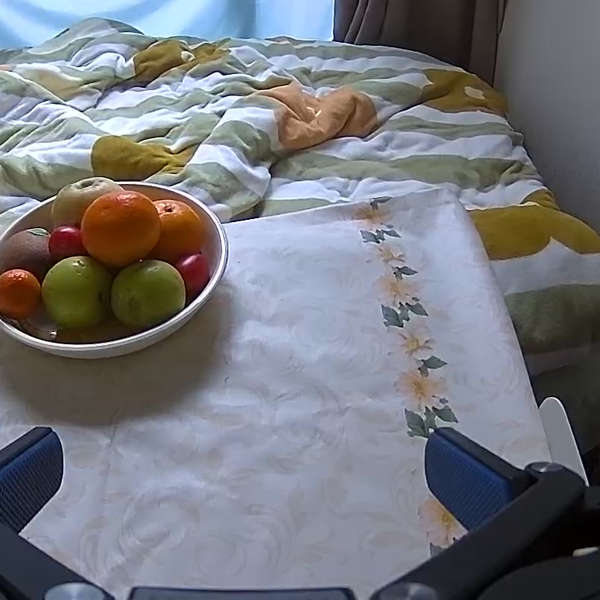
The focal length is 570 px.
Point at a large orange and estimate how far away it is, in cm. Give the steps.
Position in the image: (118, 227)
Edges: (81, 236), (159, 223)
Size in pixels = sqrt((159 - 81)^2 + (236 - 223)^2) = 79 px
Physical size: about 5.8 cm
Distance = focal length * physical size / size in pixels = 570 * 5.8 / 79 = 41.8 cm
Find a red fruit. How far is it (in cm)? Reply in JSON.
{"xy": [195, 272], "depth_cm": 42.7}
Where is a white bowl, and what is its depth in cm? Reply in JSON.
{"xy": [38, 333], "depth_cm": 40.7}
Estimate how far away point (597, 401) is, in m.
0.654
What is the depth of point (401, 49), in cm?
133.1
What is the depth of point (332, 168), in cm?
93.2
